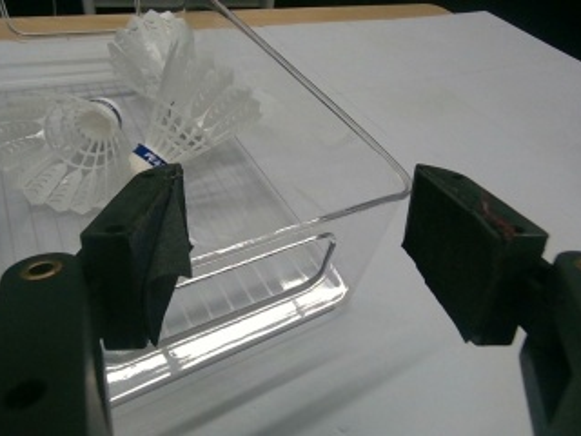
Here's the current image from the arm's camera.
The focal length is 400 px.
Depth check: which is nearer the camera, the spot at x=540, y=171 or the spot at x=578, y=266?

the spot at x=578, y=266

How far back from the lens is the spot at x=456, y=293 in millimeters?

about 90 millimetres

How far away from the viewer does the spot at x=206, y=335 sit in millimeters?

about 173 millimetres

Find out if the spot at x=476, y=278 is farther than 100 millimetres from the camera

no

